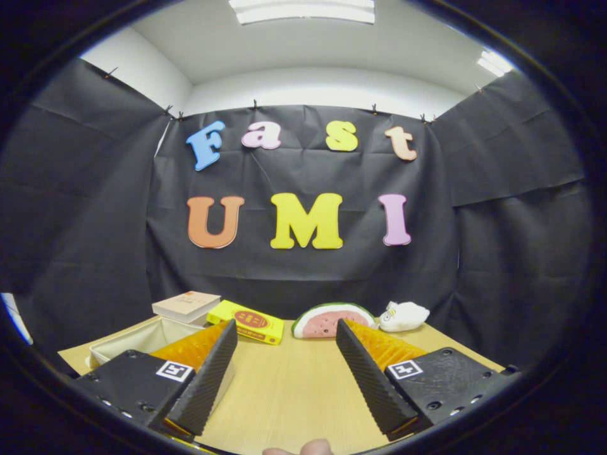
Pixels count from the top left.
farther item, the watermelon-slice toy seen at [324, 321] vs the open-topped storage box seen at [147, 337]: watermelon-slice toy
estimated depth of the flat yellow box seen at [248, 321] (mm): 609
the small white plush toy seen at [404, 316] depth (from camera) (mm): 613
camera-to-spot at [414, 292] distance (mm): 933
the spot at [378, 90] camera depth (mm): 1110
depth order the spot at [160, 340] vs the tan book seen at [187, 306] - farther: tan book seen at [187, 306]
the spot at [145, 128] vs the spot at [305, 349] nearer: spot at [305, 349]
